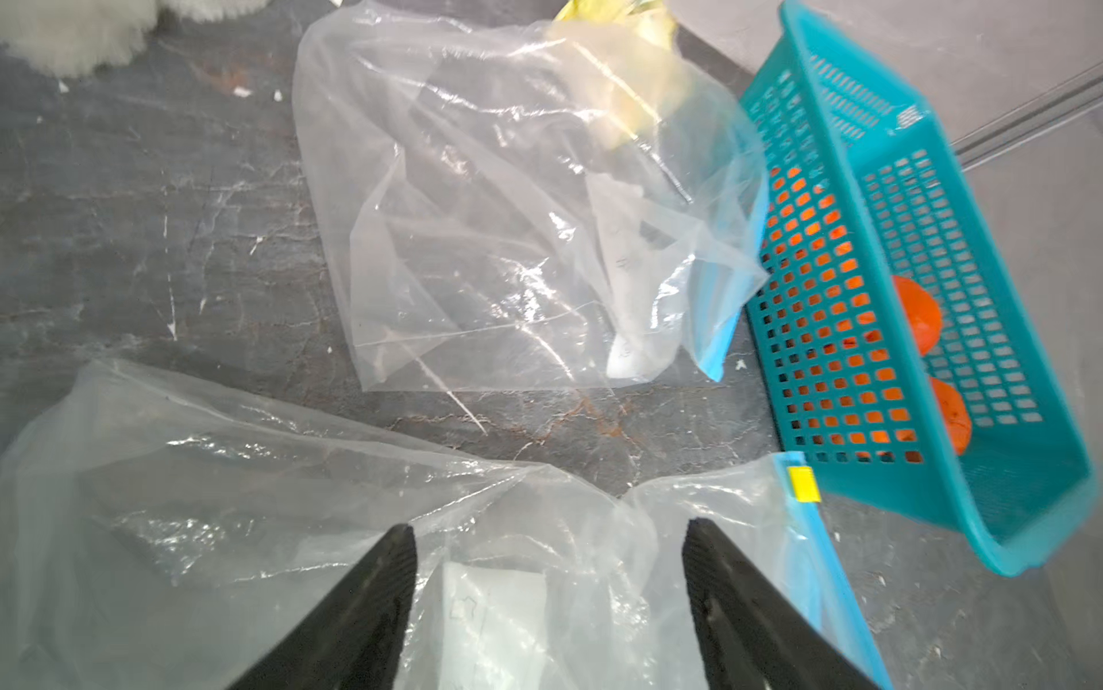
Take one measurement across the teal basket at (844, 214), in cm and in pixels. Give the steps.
Real span ≈ 32.9 cm
Edges: (762, 67), (989, 566)
Span in the image = √((989 − 762)² + (566 − 67)²) = 548 px
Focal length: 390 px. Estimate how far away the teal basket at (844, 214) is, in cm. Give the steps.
Depth = focal length × real span ÷ span in the image = 390 × 32.9 ÷ 548 = 23.4 cm
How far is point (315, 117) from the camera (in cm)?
19.6
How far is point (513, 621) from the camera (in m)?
0.173
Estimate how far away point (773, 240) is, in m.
0.297
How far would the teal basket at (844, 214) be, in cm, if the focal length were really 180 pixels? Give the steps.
Depth = focal length × real span ÷ span in the image = 180 × 32.9 ÷ 548 = 10.8 cm
